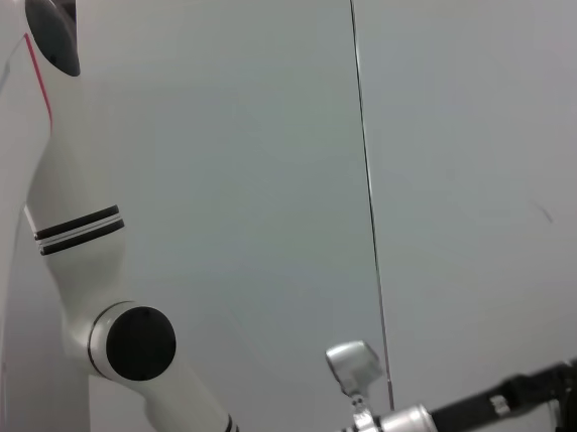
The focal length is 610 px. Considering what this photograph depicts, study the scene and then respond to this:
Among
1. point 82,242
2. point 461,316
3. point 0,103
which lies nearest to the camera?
point 0,103

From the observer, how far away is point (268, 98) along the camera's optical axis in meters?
0.92

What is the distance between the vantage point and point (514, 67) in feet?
2.88

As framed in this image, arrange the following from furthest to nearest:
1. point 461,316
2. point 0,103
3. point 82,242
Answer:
point 461,316 > point 82,242 > point 0,103

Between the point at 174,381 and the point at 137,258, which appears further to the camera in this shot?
the point at 137,258

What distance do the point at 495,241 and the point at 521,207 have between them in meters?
0.06

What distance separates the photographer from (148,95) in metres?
0.92

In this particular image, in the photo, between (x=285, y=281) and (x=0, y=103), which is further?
(x=285, y=281)

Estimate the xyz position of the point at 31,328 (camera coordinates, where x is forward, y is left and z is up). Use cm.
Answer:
(95.1, 39.5, -17.4)

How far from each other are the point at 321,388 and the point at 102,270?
0.41 m

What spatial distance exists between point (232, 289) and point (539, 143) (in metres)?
0.48

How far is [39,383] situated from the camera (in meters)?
0.94

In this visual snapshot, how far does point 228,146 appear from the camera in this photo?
908 millimetres

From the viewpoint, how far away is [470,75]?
2.912ft

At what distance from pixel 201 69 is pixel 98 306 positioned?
0.47 meters

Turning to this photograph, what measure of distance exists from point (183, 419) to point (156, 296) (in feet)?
1.05

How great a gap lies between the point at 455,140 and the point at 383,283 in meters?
0.23

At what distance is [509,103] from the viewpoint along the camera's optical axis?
87.6 centimetres

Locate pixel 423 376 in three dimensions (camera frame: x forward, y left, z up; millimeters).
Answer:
(853, -188, -224)

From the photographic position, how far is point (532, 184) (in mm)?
860

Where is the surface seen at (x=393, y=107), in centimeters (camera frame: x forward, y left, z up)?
(90.1, -15.5, 16.0)

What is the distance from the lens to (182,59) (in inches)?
36.66

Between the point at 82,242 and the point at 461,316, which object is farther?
the point at 461,316
